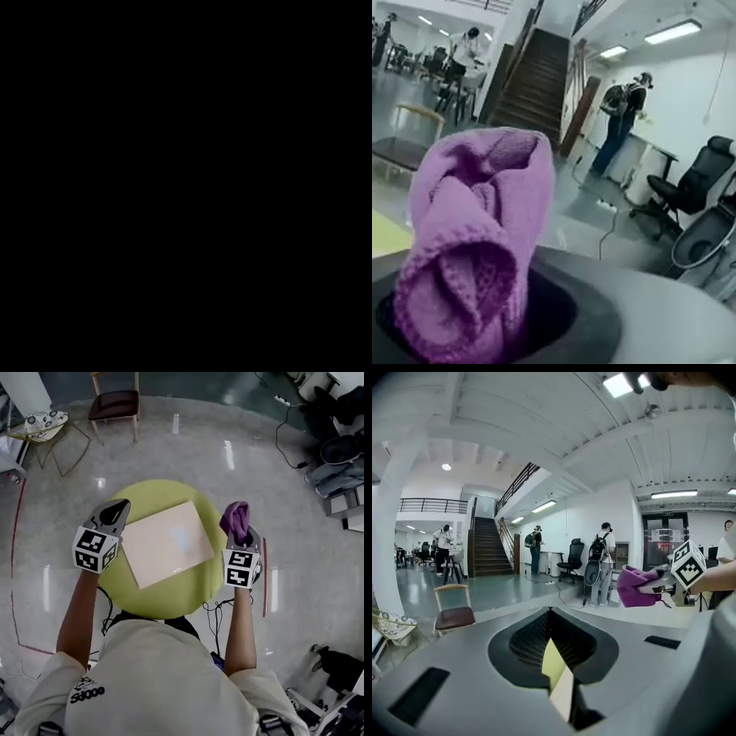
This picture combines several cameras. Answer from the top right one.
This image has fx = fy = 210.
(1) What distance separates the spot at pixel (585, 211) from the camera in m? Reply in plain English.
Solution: The spot at pixel (585, 211) sits 2.07 metres from the camera.
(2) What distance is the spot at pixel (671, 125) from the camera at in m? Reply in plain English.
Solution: Looking through the camera, the spot at pixel (671, 125) is about 3.08 metres away.
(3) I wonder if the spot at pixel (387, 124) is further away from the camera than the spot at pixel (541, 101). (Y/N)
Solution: N.
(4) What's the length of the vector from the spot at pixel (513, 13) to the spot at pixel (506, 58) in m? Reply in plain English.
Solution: Straight-line distance, the spot at pixel (513, 13) to the spot at pixel (506, 58): 0.75 metres.
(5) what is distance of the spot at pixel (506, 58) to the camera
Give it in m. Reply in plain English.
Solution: From the lens, the spot at pixel (506, 58) is about 2.81 metres away.
